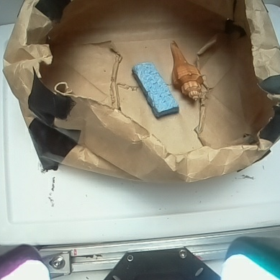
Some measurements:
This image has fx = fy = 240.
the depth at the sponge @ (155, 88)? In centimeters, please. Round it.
approx. 29 centimeters

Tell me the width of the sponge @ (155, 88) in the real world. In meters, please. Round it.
approx. 0.03 meters

